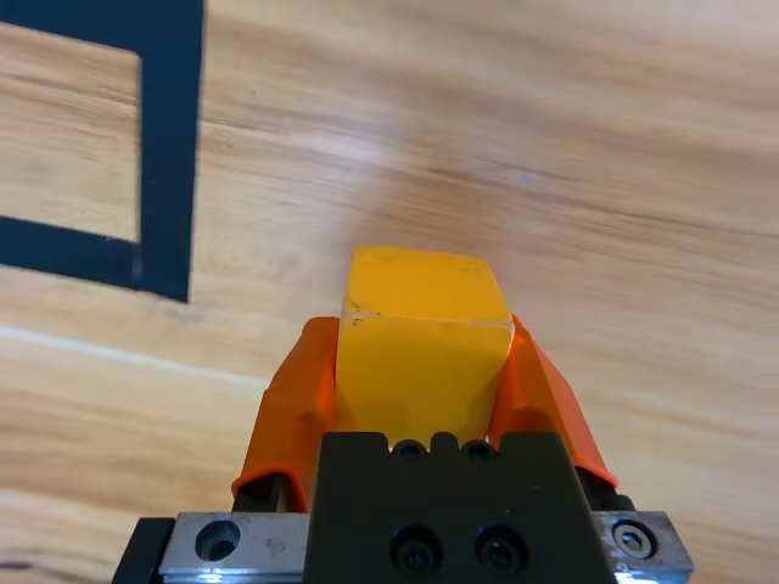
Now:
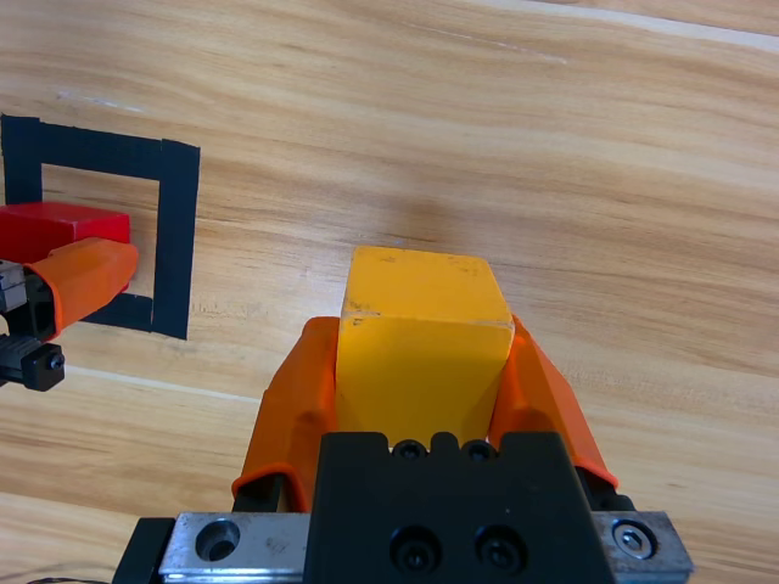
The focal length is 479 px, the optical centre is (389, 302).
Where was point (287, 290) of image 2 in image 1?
[338, 241]
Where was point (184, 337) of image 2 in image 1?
[184, 300]
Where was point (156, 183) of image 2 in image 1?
[138, 60]
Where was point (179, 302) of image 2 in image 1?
[177, 250]
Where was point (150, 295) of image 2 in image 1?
[135, 238]
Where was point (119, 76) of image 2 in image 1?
out of view
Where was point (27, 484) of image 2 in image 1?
out of view
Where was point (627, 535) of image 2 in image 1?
on the gripper
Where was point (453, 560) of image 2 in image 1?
on the gripper
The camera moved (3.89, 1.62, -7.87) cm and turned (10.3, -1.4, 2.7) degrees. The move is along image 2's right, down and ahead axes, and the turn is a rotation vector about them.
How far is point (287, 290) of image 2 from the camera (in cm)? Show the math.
Match in image 1: (338, 241)
Lens distortion: small
Corrected for the turn = (338, 241) rotated by (-10.3, 1.4, -2.7) degrees = (349, 330)
Parallax in x = 349 − 287 = 62 px
Pixels from centre = 349 − 389 = -40 px
Depth = (focal length × move right − pixels from centre × move ahead) ÷ parallax = (479 × 3.89 − (-40) × (-7.87)) ÷ 62 = (1863.31 − 314.8) ÷ 62 = 1548.51 ÷ 62 = 25.0 cm
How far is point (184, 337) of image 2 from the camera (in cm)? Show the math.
Match in image 1: (184, 300)
Lens distortion: small
Corrected for the turn = (184, 300) rotated by (-10.3, 1.4, -2.7) degrees = (196, 396)
Parallax in y = 396 − 337 = 59 px
Pixels from centre = 396 − 302 = 94 px
Depth = (focal length × move down − pixels from centre × move ahead) ÷ parallax = (479 × 1.62 − 94 × (-7.87)) ÷ 59 = (775.98 − (-739.78)) ÷ 59 = 1515.76 ÷ 59 = 25.7 cm
